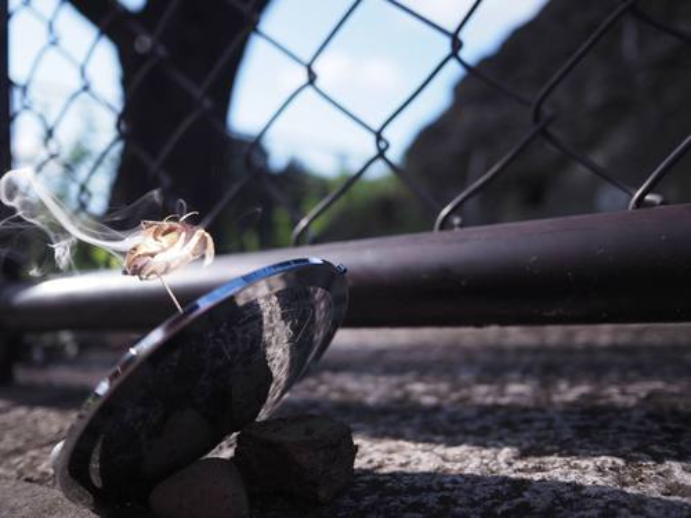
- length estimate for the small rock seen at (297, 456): 3.9 cm
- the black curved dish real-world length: 10.5 cm
